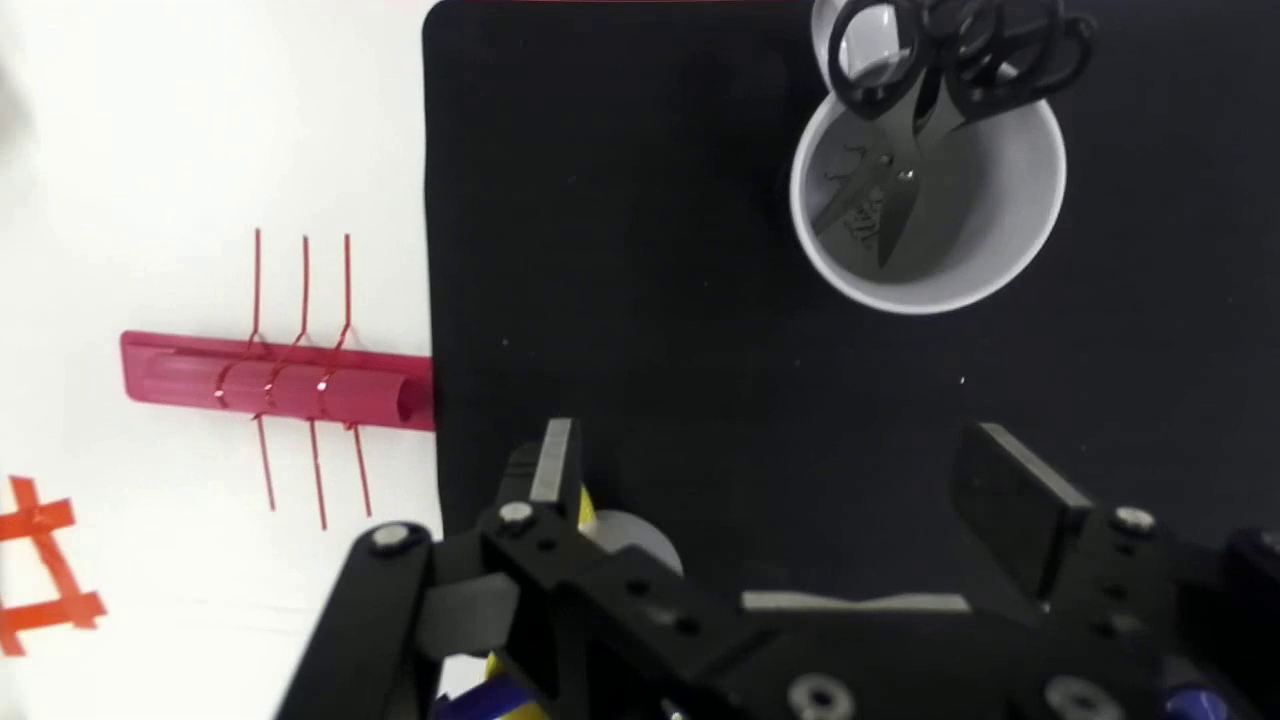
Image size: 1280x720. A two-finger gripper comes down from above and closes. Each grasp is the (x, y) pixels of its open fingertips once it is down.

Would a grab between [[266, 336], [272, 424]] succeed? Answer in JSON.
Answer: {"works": true}

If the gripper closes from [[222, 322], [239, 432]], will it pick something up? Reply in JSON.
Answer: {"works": true}

